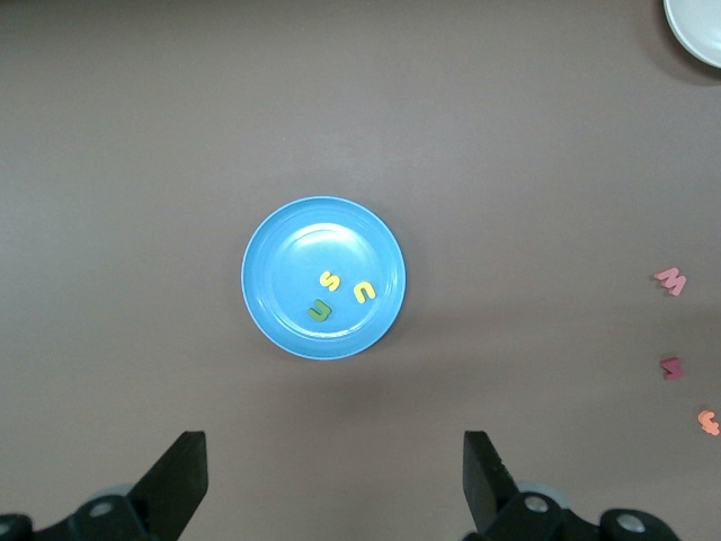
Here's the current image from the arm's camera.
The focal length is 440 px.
Input: Tell me the end-effector-frame translation to the blue plate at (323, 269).
[a] left: 4.0 centimetres, up: 3.6 centimetres and forward: 38.3 centimetres
[b] right: 4.0 centimetres, down: 3.6 centimetres and forward: 38.3 centimetres
[c] right: 4.0 centimetres, up: 3.6 centimetres and forward: 38.3 centimetres
[d] left: 4.0 centimetres, down: 3.6 centimetres and forward: 38.3 centimetres
Output: a
